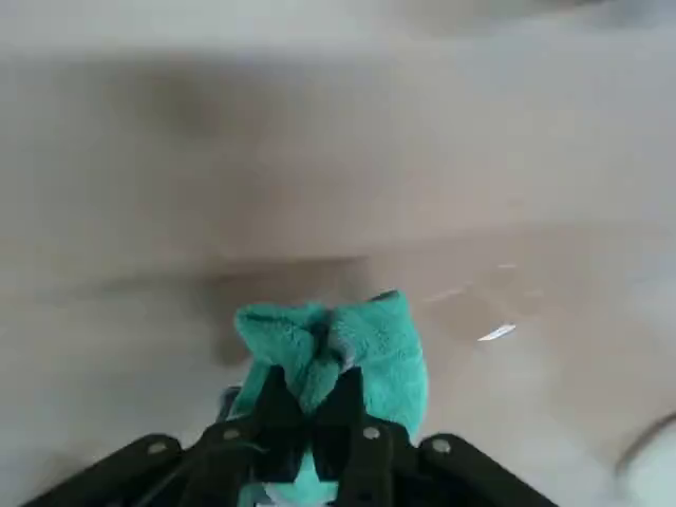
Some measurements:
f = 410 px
Question: Distance of the spot at pixel (x=429, y=370) from the lens?
Answer: 29.2 centimeters

Question: Tell me by how much the spot at pixel (x=375, y=219) is farther from the camera than the spot at pixel (x=2, y=143).
Answer: 5.8 centimeters

Question: Which is the far one, the spot at pixel (x=434, y=75) or the spot at pixel (x=649, y=446)?
Answer: The spot at pixel (x=649, y=446)

Question: How far does the spot at pixel (x=375, y=219) sit from the spot at pixel (x=649, y=446)?
Answer: 42.8 centimeters

Question: What's the straight distance from the spot at pixel (x=2, y=143) over to the spot at pixel (x=490, y=104)?
Answer: 22.4 centimeters

